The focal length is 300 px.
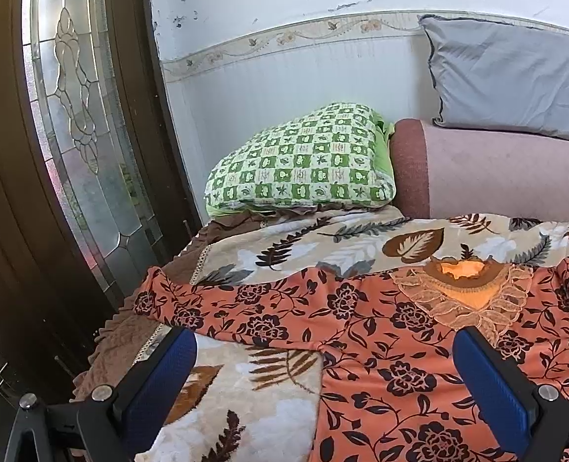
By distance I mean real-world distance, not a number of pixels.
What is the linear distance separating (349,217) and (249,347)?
15.85 inches

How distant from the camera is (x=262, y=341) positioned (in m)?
0.443

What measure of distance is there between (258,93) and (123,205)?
641 mm

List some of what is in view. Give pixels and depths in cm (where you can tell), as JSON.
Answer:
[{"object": "lace neckline", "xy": [495, 318]}, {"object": "leaf-patterned blanket", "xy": [245, 425], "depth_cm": 32.9}, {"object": "green checked pillow", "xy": [304, 159], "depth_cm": 75.1}, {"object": "pink bolster", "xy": [512, 174], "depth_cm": 62.3}, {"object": "grey cushion", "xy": [512, 80], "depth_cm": 61.9}]

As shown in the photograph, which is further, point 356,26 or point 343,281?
point 356,26

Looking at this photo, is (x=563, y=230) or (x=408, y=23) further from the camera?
(x=408, y=23)

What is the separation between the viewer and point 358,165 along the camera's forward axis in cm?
70.1

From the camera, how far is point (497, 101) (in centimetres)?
66.0

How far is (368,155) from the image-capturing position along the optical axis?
2.339 feet

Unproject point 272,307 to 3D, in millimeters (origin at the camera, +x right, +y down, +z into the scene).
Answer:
(-22, 133, 516)

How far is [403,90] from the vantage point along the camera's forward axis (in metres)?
0.881

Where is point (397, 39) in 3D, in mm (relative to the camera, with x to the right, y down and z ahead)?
(349, -638, 801)

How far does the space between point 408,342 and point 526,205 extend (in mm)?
561

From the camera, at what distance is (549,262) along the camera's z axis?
45.3cm

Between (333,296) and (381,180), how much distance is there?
35.0 centimetres

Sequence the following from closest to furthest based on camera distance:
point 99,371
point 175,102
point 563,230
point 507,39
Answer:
point 99,371
point 563,230
point 507,39
point 175,102

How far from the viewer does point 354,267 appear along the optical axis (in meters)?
0.581

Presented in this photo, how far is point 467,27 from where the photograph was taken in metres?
0.630
